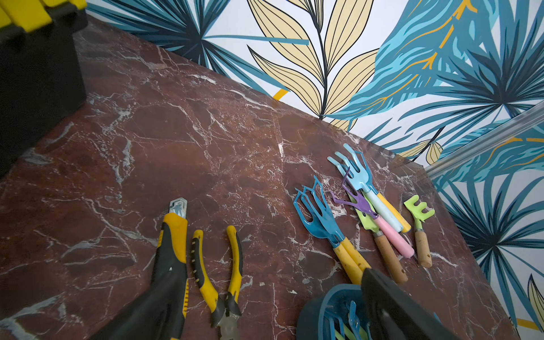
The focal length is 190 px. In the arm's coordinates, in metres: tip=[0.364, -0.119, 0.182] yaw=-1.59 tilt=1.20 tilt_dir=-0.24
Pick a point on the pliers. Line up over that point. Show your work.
Pliers: pixel (225, 309)
Where the gripper would land: (198, 307)
Gap right in the picture ≈ 0.027 m
Gap up in the picture ≈ -0.002 m
Picture right, in the arm's axes = (cos(yaw), sin(yaw)) = (cos(-1.59), sin(-1.59)) = (-0.019, -1.000)
Picture up, in the arm's axes = (-sin(yaw), cos(yaw)) = (1.000, -0.019)
Move = gap right * picture right + gap up * picture up = 0.027 * (-0.019, -1.000) + (-0.002) * (1.000, -0.019) = (-0.003, -0.027) m
Target = tip + move = (0.364, -0.119) + (-0.003, -0.027) = (0.361, -0.146) m
Length of the move = sqrt((-0.003)^2 + (-0.027)^2) = 0.027 m
Lined up before moving (within 0.02 m)? 0.027 >= 0.02, so no
